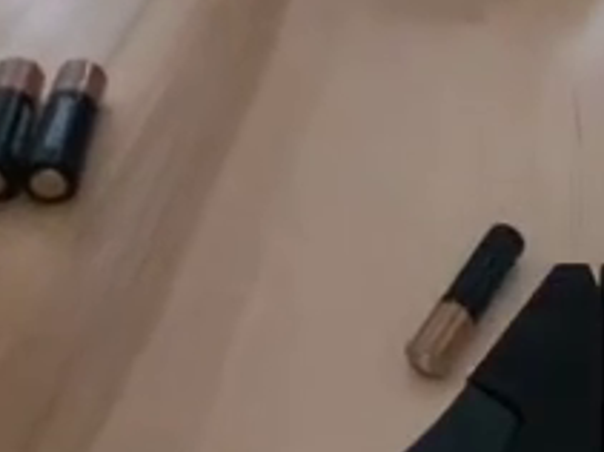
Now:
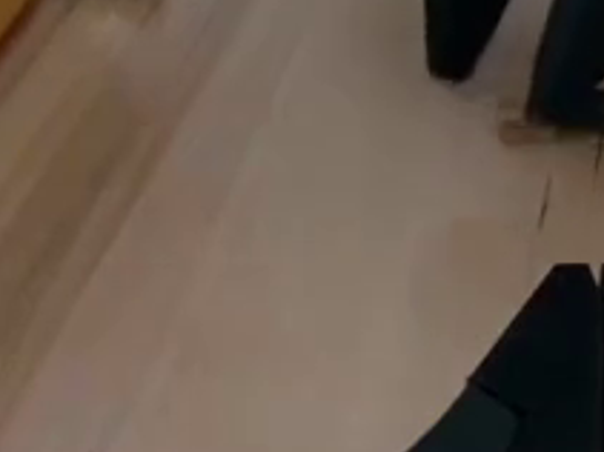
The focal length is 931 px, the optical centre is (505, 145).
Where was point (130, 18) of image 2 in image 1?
[58, 242]
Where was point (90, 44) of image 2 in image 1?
[14, 272]
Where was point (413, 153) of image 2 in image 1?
[407, 392]
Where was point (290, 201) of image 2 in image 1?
out of view
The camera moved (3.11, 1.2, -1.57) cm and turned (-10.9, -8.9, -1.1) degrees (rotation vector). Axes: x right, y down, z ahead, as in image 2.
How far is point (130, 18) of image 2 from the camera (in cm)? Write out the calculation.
Same point in image 1: (58, 242)
Lens distortion: small
Without the rotation = (58, 242) rotated by (10.9, 8.9, 1.1) degrees = (225, 57)
Shift in x = 225 - 130 = 95 px
Pixels from centre = 225 - 505 = -280 px
Depth = (focal length * move right - pixels from centre * move ahead) / shift = (931 * 3.11 - (-280) * (-1.57)) / 95 = (2895.41 - 439.6) / 95 = 2455.81 / 95 = 25.9 cm
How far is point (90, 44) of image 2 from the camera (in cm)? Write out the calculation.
Same point in image 1: (14, 272)
Lens distortion: small
Without the rotation = (14, 272) rotated by (10.9, 8.9, 1.1) degrees = (188, 84)
Shift in x = 188 - 90 = 98 px
Pixels from centre = 188 - 505 = -317 px
Depth = (focal length * move right - pixels from centre * move ahead) / shift = (931 * 3.11 - (-317) * (-1.57)) / 98 = (2895.41 - 497.69) / 98 = 2397.72 / 98 = 24.5 cm
